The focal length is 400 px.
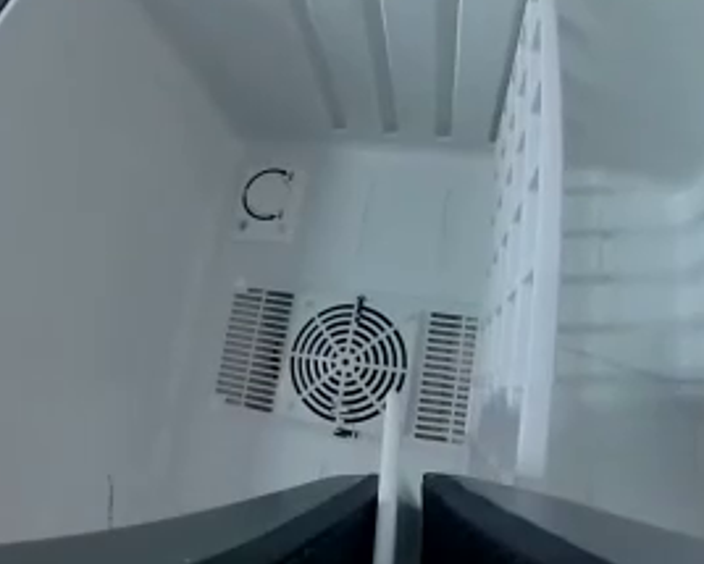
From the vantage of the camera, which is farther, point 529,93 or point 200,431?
point 200,431

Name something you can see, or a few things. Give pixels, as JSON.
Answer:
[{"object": "white wire shelf", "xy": [524, 232]}]

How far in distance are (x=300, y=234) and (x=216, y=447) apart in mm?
175

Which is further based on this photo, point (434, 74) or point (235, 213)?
point (235, 213)

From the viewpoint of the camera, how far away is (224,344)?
0.992ft

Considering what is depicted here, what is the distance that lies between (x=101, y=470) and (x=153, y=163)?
199mm

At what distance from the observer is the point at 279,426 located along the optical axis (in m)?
0.280

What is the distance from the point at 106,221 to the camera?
21.9 cm

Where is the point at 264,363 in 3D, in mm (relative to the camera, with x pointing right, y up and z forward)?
(-66, -60, 293)

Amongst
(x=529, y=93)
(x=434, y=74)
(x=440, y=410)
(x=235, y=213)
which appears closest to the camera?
(x=529, y=93)

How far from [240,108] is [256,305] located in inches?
6.05

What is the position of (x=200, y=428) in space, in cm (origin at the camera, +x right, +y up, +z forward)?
(-11.7, -11.2, 28.9)

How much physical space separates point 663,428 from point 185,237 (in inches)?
14.94

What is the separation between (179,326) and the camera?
29.6 centimetres

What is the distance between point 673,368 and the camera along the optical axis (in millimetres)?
233

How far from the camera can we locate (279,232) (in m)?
0.316

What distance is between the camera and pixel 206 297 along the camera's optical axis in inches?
12.31

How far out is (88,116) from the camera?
193 mm
